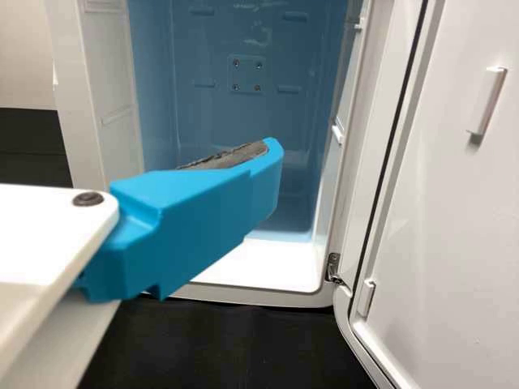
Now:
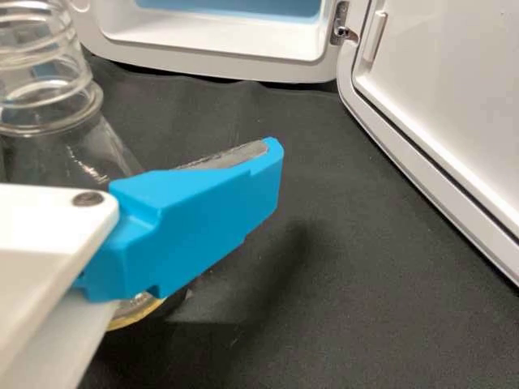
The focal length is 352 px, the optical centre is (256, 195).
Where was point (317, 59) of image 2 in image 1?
[315, 291]
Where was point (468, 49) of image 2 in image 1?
[450, 356]
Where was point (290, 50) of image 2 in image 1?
[290, 279]
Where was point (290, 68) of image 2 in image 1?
[291, 297]
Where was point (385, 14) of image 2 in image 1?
[373, 284]
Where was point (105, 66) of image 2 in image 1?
hidden
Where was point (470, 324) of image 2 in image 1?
out of view
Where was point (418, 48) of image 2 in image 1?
[406, 328]
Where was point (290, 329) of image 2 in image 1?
out of view
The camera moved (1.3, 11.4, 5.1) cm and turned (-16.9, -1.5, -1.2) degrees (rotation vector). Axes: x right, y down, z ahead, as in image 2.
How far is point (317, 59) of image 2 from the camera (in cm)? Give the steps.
Match in image 1: (315, 291)
Lens distortion: small
With the camera's turn undone = (315, 291) rotated by (16.9, 1.5, 1.2) degrees = (321, 186)
Disparity in y = 186 - 59 = 127 px
Pixels from centre = 186 - 195 = -9 px
Depth = (focal length * move down - pixels from centre * move ahead) / disparity = (352 * 11.4 - (-9) * 5.1) / 127 = (4012.8 - (-45.9)) / 127 = 4058.7 / 127 = 32.0 cm
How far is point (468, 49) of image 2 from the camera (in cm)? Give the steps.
Match in image 1: (450, 356)
Lens distortion: small
With the camera's turn undone = (450, 356) rotated by (16.9, 1.5, 1.2) degrees = (443, 248)
Disparity in y = 248 - 49 = 199 px
Pixels from centre = 248 - 195 = 53 px
Depth = (focal length * move down - pixels from centre * move ahead) / disparity = (352 * 11.4 - 53 * 5.1) / 199 = (4012.8 - 270.3) / 199 = 3742.5 / 199 = 18.8 cm
